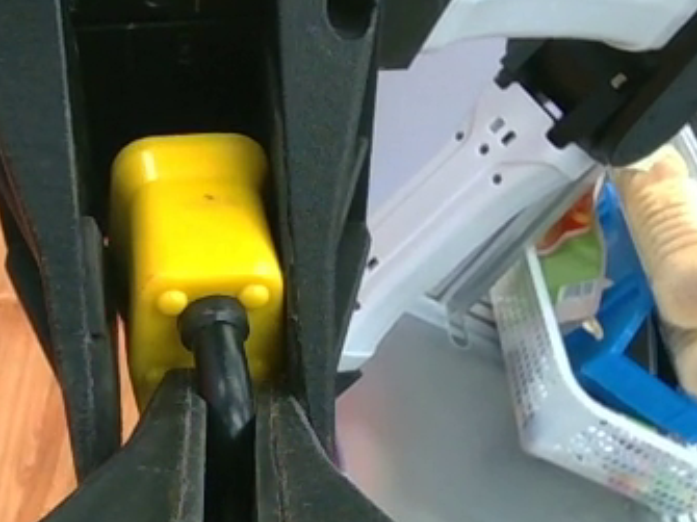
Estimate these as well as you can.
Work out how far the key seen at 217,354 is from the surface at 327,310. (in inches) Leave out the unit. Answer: 0.8
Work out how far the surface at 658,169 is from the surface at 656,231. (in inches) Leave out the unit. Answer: 3.0
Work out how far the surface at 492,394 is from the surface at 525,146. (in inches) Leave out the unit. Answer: 17.8
